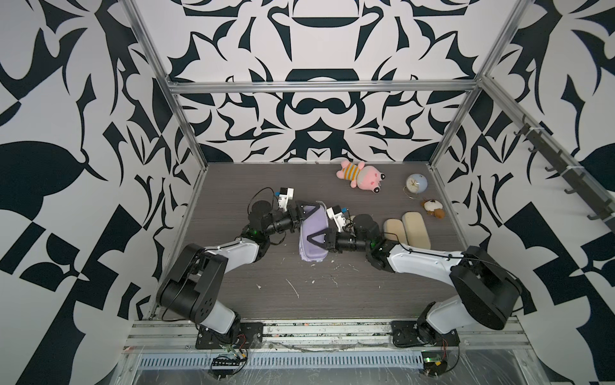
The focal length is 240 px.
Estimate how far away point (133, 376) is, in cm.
69.4
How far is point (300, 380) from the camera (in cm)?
68.8
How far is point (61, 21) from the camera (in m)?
0.57
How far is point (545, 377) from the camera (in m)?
0.70
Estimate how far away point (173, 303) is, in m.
0.44
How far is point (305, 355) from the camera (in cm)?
72.4
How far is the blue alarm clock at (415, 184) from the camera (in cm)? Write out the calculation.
Opposite edges: (406, 193), (424, 175)
Actual span: about 10.9 cm
Apparent span = sqrt((424 - 406)^2 + (193 - 175)^2) = 25 px
Distance = focal length * actual span / apparent span = 240 * 10.9 / 25 = 104.6 cm
